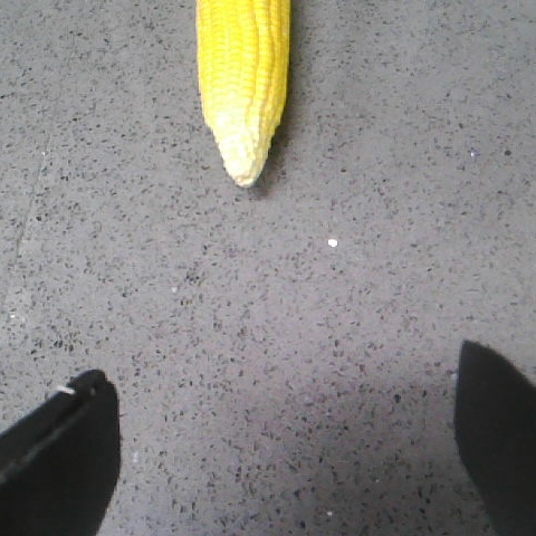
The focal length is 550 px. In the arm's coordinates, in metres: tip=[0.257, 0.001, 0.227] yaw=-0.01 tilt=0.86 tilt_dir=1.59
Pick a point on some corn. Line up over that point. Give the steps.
Corn: at (242, 34)
Spot straight below the gripper: (306, 475)
Gap right in the picture ~ -0.022 m
Gap up in the picture ~ 0.190 m
Picture right, in the arm's axes = (cos(yaw), sin(yaw)) = (cos(-0.01), sin(-0.01)) = (1.000, -0.010)
Picture up, in the arm's axes = (-sin(yaw), cos(yaw)) = (0.010, 1.000)
Move = gap right * picture right + gap up * picture up = -0.022 * (1.000, -0.010) + 0.190 * (0.010, 1.000) = (-0.020, 0.190) m
Goal = tip + move = (0.257, 0.001) + (-0.020, 0.190) = (0.237, 0.191) m
Length of the move = sqrt((-0.020)**2 + 0.190**2) = 0.191 m
Lined up to begin with (within 0.02 m)? 0.191 >= 0.02, so no
